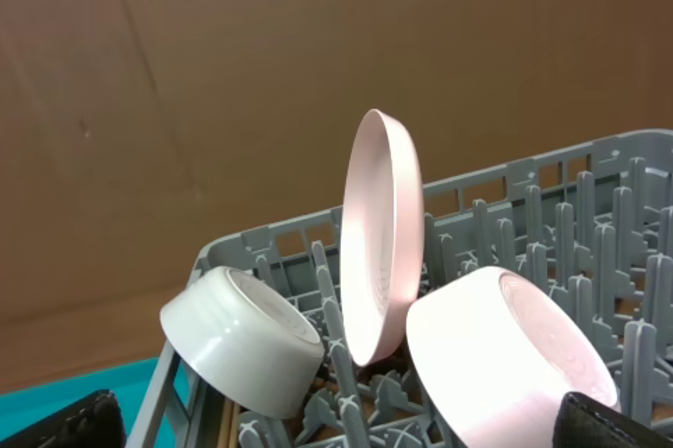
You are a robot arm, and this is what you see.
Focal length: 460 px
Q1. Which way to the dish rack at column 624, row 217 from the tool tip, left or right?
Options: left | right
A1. right

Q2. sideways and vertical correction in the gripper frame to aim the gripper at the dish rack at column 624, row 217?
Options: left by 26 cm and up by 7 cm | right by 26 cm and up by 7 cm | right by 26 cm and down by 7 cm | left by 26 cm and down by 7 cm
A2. right by 26 cm and down by 7 cm

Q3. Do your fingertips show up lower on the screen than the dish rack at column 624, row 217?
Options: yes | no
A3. yes

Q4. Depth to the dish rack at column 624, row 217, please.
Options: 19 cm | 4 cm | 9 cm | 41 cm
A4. 41 cm

